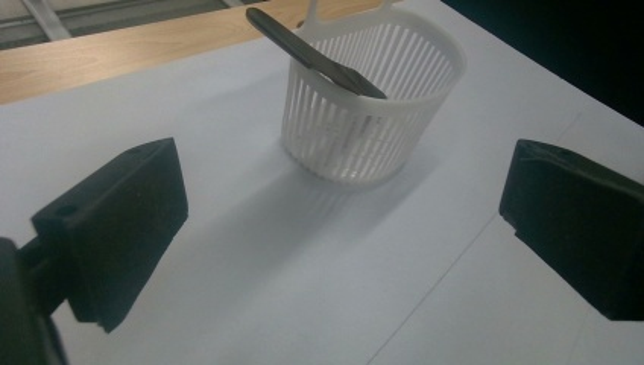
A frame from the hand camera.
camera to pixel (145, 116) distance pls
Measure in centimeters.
Roughly 26.5 cm from the viewpoint.
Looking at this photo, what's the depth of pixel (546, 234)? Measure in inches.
Estimated at 3.0 in.
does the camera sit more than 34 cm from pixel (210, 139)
No.
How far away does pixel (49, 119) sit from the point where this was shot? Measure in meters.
Somewhere near 0.244 m.
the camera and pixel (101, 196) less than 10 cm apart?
Yes.
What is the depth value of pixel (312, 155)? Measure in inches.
About 9.8 in.
